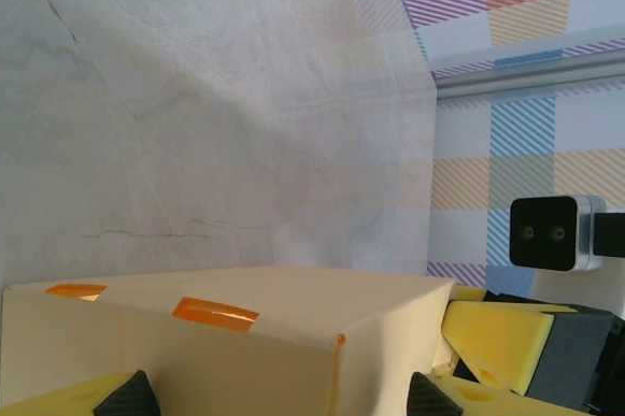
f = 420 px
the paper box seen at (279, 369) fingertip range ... 0.021 meters
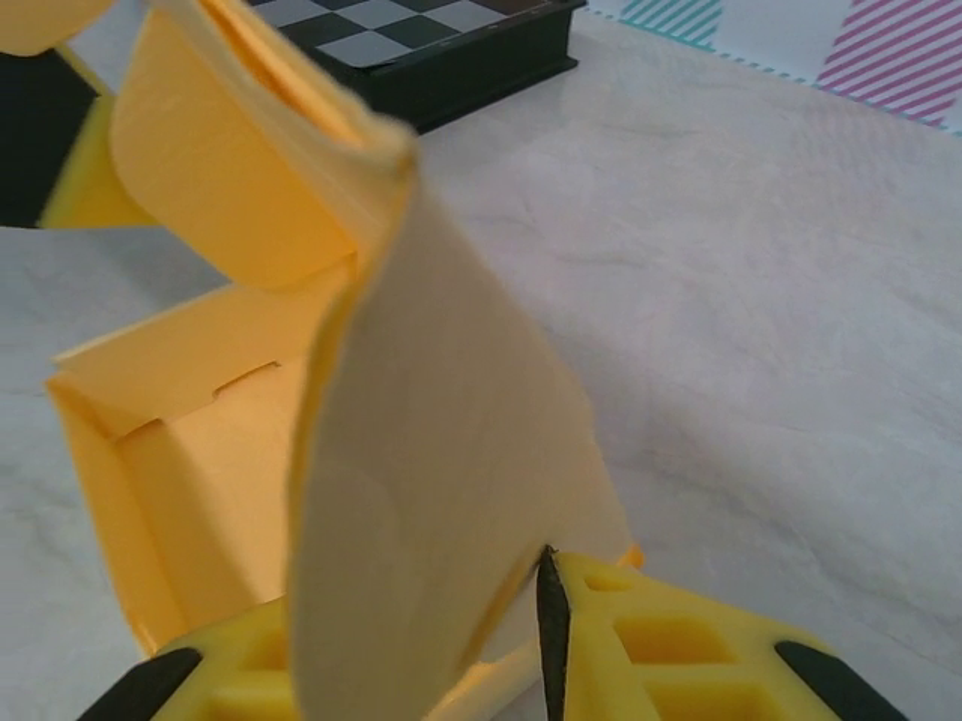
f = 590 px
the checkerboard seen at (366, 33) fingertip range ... 0.354 meters
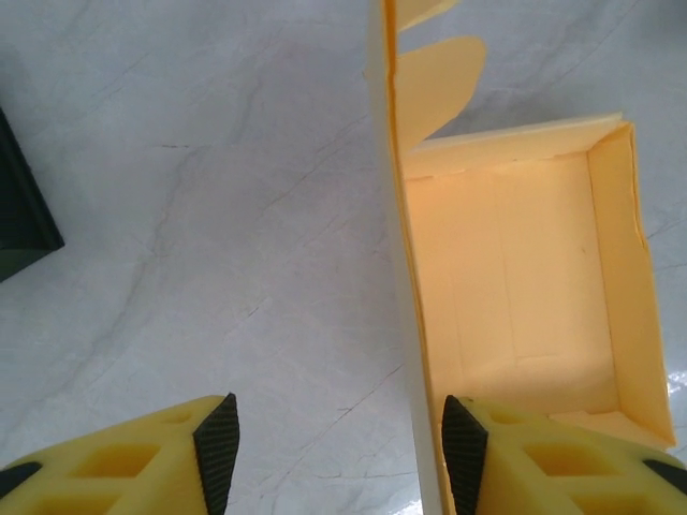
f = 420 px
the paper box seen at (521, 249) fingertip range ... 0.175 meters
